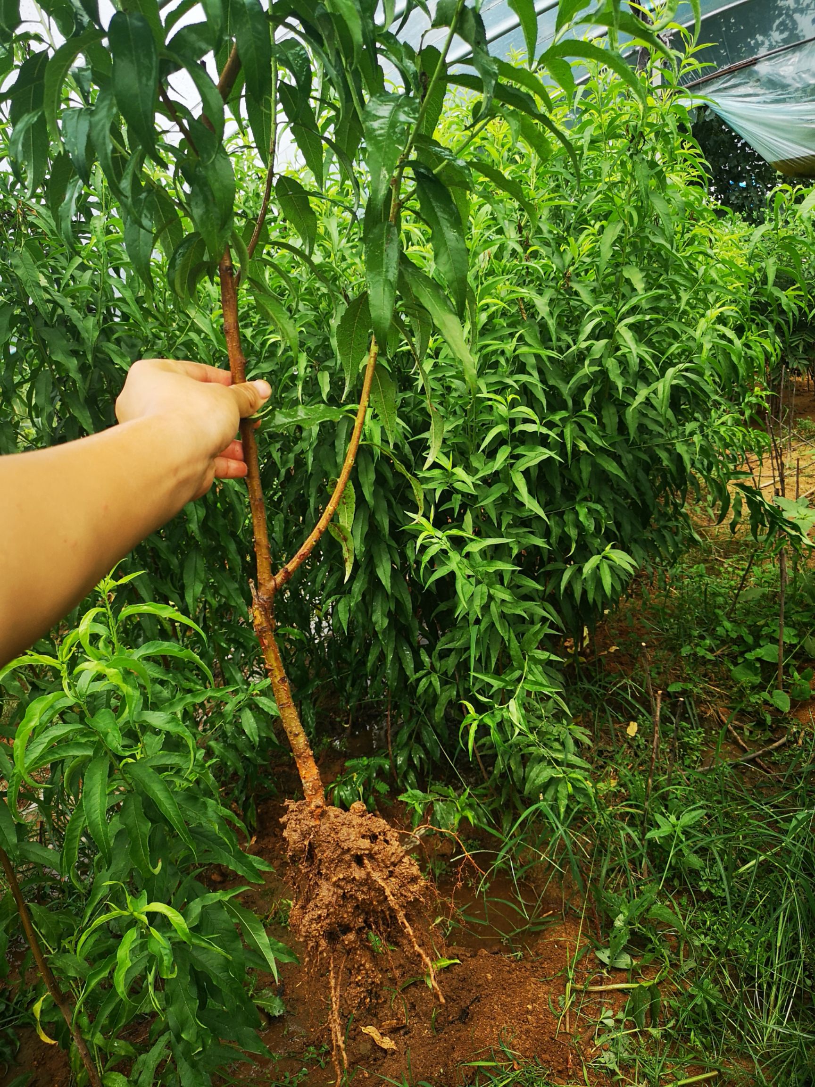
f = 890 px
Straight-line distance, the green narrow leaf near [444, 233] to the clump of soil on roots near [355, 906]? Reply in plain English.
Somewhere around 55.2cm.
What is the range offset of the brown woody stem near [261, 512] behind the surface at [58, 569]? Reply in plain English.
18.8cm behind.
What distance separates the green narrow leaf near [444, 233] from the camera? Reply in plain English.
Its depth is about 57.2cm.
